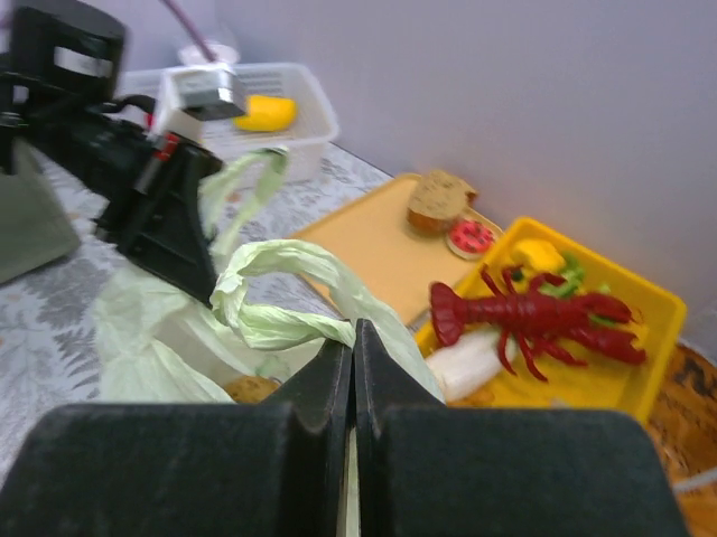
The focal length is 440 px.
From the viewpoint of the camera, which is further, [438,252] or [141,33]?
[141,33]

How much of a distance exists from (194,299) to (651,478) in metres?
0.351

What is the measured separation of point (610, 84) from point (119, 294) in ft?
1.836

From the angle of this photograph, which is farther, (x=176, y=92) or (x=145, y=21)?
(x=145, y=21)

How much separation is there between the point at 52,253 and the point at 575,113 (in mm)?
705

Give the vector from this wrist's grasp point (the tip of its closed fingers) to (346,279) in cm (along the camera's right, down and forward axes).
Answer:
(-0.4, -1.7, 3.4)

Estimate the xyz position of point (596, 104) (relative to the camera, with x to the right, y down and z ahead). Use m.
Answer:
(0.288, -0.205, 0.528)

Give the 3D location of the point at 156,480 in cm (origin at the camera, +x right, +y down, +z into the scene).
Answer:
(-1.4, 1.4, 3.0)

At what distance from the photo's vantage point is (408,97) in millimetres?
703

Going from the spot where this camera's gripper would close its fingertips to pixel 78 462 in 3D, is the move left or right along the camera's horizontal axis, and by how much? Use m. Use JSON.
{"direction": "left", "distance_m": 0.019}

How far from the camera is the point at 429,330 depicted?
50.6 cm

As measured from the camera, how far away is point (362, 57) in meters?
0.722

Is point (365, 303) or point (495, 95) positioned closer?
point (365, 303)

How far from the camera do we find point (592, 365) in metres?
0.558

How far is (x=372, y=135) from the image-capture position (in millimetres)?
799

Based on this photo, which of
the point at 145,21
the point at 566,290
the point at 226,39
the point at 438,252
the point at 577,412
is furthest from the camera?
the point at 226,39

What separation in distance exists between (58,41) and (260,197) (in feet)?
0.558

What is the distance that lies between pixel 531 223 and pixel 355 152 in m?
0.365

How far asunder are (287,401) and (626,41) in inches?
22.50

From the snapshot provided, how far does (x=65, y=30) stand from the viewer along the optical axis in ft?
0.930

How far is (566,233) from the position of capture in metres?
0.645

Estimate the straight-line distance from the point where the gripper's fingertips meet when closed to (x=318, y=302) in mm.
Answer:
448

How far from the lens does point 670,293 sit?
579 mm

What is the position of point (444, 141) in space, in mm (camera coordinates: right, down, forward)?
(136, -211, 703)

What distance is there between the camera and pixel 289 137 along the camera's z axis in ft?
2.717

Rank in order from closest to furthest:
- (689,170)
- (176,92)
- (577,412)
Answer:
(577,412), (176,92), (689,170)

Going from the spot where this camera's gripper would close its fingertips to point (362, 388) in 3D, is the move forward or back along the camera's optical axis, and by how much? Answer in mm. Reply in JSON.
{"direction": "back", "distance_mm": 60}
